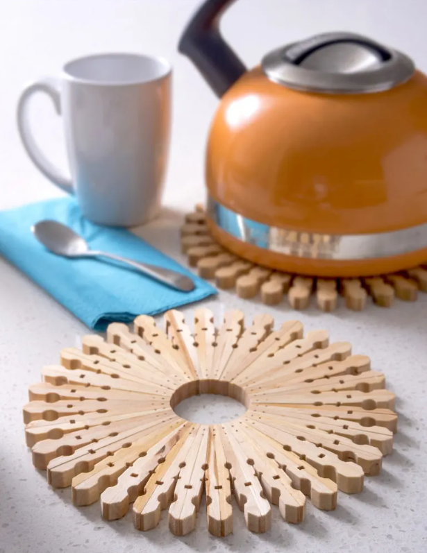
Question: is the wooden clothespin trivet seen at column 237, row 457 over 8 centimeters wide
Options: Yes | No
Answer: Yes

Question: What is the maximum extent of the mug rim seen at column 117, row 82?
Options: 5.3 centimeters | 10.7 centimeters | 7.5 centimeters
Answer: 7.5 centimeters

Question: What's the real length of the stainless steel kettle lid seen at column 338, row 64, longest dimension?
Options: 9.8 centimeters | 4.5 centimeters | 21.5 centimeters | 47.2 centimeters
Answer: 9.8 centimeters

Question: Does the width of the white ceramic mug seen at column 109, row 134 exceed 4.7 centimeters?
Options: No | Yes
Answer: Yes

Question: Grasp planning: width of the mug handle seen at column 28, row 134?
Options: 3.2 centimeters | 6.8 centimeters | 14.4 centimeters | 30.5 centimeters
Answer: 3.2 centimeters

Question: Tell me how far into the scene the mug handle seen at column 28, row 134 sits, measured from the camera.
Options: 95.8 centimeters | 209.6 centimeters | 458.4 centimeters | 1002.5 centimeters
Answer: 95.8 centimeters

